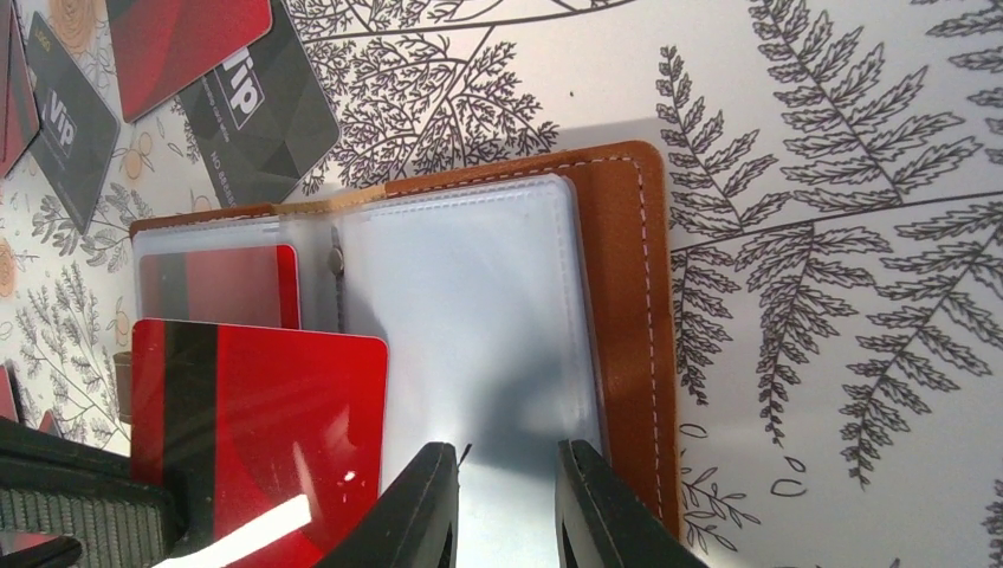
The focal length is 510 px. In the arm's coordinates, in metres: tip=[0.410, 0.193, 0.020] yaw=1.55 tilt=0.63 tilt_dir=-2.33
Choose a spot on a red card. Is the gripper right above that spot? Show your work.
Red card: at (259, 397)
Going straight down, the gripper lands at: (522, 463)
Offset right in the image ~ -0.054 m
Offset up in the image ~ 0.011 m
Image right, in the arm's axes = (cos(yaw), sin(yaw)) = (cos(1.55), sin(1.55)) = (0.021, 1.000)
Image up, in the arm's axes = (-sin(yaw), cos(yaw)) = (-1.000, 0.021)
Move = offset right * image right + offset up * image up = -0.054 * (0.021, 1.000) + 0.011 * (-1.000, 0.021) = (-0.012, -0.054) m
New position = tip + move = (0.410, 0.193) + (-0.012, -0.054) = (0.398, 0.139) m
Length of the move = sqrt((-0.012)**2 + (-0.054)**2) = 0.055 m
Lined up (within 0.02 m)? 0.055 >= 0.02, so no
